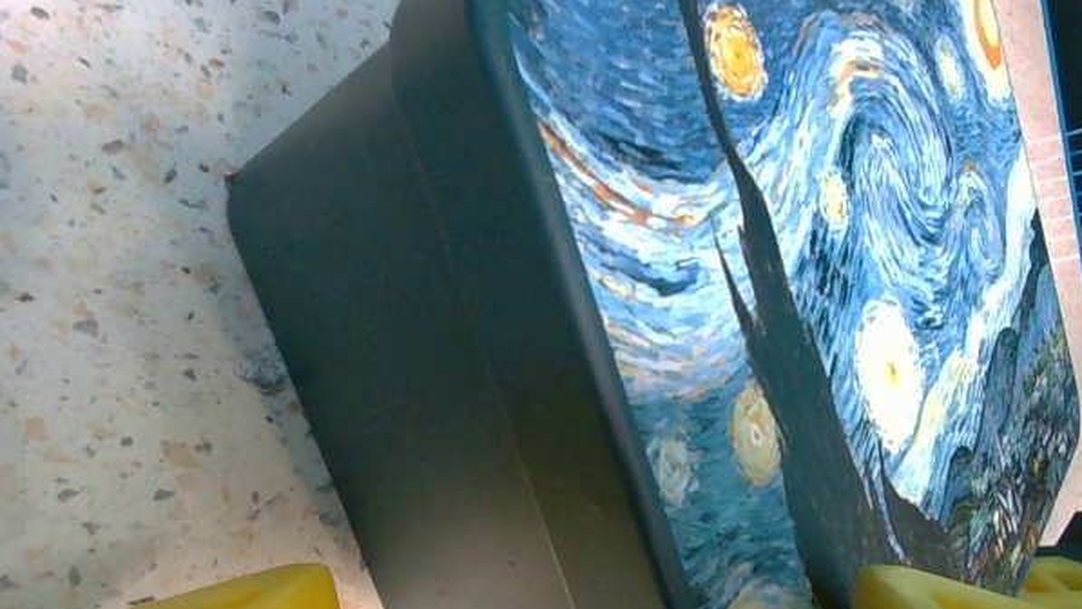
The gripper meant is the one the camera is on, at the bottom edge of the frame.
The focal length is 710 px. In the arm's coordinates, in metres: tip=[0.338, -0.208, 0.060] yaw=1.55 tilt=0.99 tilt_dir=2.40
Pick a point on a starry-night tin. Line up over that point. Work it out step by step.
Starry-night tin: at (649, 269)
Going straight down, the gripper lands at: (589, 604)
Error right in the picture ~ -0.016 m (measured parallel to the ground, though from here the point appears right of the landing spot)
Error up in the picture ~ 0.037 m
Picture right, in the arm's axes = (cos(yaw), sin(yaw)) = (cos(1.55), sin(1.55)) = (0.021, 1.000)
Picture up, in the arm's axes = (-sin(yaw), cos(yaw)) = (-1.000, 0.021)
Move = error right * picture right + error up * picture up = -0.016 * (0.021, 1.000) + 0.037 * (-1.000, 0.021) = (-0.037, -0.015) m
Target = tip + move = (0.338, -0.208) + (-0.037, -0.015) = (0.301, -0.223) m
Distance to move = sqrt((-0.037)**2 + (-0.015)**2) = 0.040 m
Already lined up (within 0.02 m)? 0.040 >= 0.02, so no
